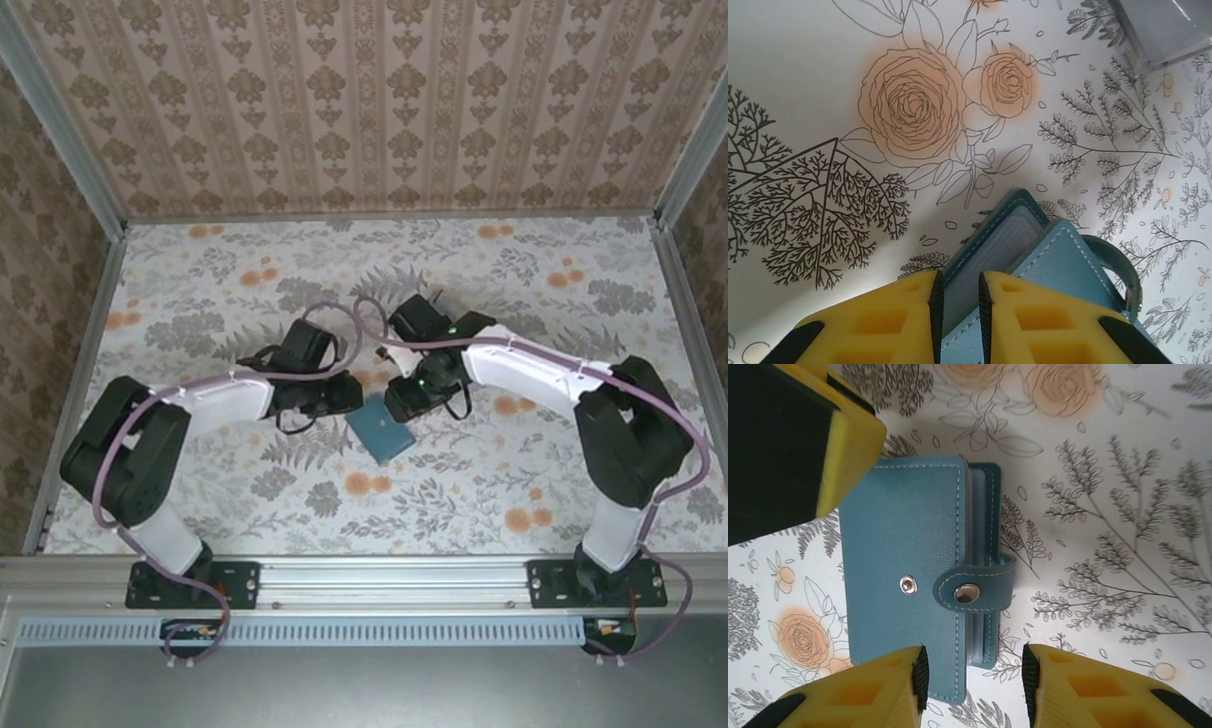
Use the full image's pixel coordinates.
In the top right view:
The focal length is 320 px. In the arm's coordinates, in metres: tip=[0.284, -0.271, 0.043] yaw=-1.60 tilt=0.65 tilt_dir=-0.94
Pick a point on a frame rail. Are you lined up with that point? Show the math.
Frame rail: at (1147, 15)
Spot straight below the gripper: (923, 258)
Offset right in the picture ≈ 0.107 m
Offset up in the picture ≈ 0.100 m
Picture right, in the arm's axes = (cos(yaw), sin(yaw)) = (cos(-1.60), sin(-1.60)) = (-0.029, -1.000)
Picture up, in the arm's axes = (-sin(yaw), cos(yaw)) = (1.000, -0.029)
Move = offset right × picture right + offset up × picture up = 0.107 × (-0.029, -1.000) + 0.100 × (1.000, -0.029) = (0.097, -0.110) m
Target = tip + move = (0.284, -0.271) + (0.097, -0.110) = (0.381, -0.381) m
Distance to move = √(0.097² + (-0.110)²) = 0.147 m
Lined up (within 0.02 m)? 0.147 ≥ 0.02, so no
